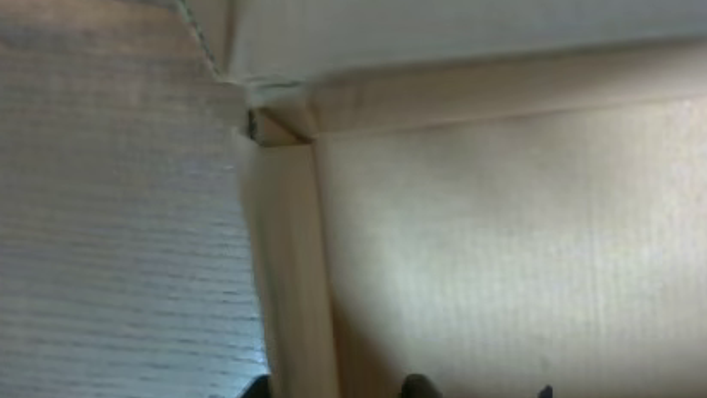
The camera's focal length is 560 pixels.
Operator: What is the Euclidean distance between the spot at x=366, y=129 and the spot at x=316, y=232? Use cm. Tell me briefly.
Robot: ~3.4 centimetres
Operator: Determine whether the spot at x=266, y=132 is positioned at a distance of less than 7 centimetres from the camera.
Robot: Nope.
Operator: Give me the range from the camera to the spot at x=201, y=168. Use cm. Tell me briefly.
Robot: About 16.9 centimetres.
Operator: What's the depth of the spot at x=52, y=390 in this frame? Use cm. Tell me briefly.
Robot: Maybe 17.3 centimetres.
Operator: Could you estimate how far the spot at x=362, y=16 is from the camera? Use cm. Tell me briefly.
Robot: About 16.2 centimetres.
